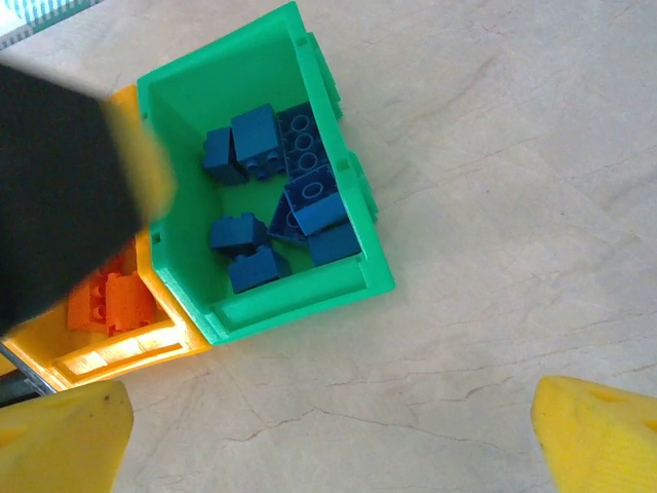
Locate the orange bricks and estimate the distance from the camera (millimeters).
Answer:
(109, 299), 285 millimeters

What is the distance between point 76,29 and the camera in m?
0.452

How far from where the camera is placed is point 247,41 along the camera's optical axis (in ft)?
0.841

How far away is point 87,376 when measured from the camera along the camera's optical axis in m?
0.267

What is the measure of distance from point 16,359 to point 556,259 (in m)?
0.343

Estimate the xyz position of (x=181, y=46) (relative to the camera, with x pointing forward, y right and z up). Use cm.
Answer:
(38.7, -13.8, 19.4)

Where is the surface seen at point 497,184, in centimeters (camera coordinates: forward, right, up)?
(25.4, 11.0, 4.0)

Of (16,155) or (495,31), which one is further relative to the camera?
(495,31)

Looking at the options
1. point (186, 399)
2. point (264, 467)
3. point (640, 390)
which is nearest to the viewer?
point (640, 390)

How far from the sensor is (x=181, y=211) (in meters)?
0.254

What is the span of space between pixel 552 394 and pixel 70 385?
29.1cm

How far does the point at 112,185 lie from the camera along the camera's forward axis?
106mm

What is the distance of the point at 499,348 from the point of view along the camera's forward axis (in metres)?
0.228

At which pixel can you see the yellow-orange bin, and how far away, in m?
(122, 355), 0.258 m

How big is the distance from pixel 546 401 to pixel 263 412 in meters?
0.207

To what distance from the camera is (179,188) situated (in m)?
0.261

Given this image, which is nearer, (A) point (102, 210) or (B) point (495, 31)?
(A) point (102, 210)

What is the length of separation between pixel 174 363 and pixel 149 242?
0.108 metres

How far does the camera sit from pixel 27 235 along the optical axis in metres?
0.089
